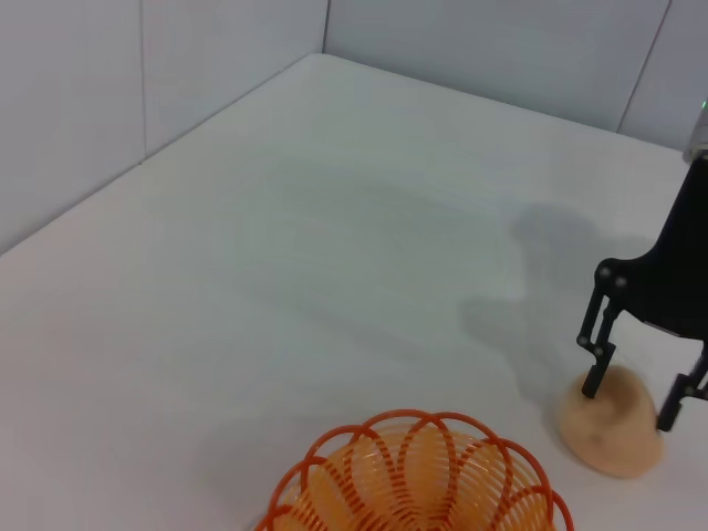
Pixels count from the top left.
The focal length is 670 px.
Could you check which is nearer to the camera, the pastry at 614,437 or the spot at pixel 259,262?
I'd say the pastry at 614,437.
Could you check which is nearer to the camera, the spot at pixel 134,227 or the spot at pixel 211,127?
I'd say the spot at pixel 134,227.
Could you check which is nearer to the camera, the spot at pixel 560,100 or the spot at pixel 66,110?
I'd say the spot at pixel 66,110.
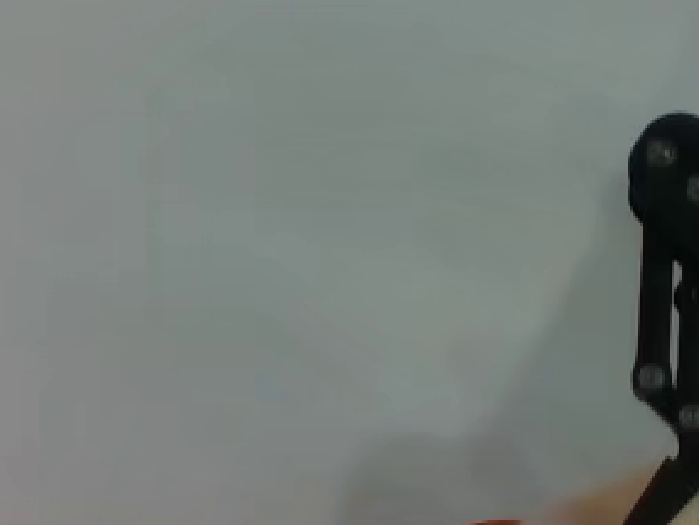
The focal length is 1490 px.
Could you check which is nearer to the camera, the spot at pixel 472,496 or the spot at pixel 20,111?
I'd say the spot at pixel 472,496.
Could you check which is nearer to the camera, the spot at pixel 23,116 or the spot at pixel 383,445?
I'd say the spot at pixel 383,445.
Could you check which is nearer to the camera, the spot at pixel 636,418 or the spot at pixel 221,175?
I'd say the spot at pixel 636,418.
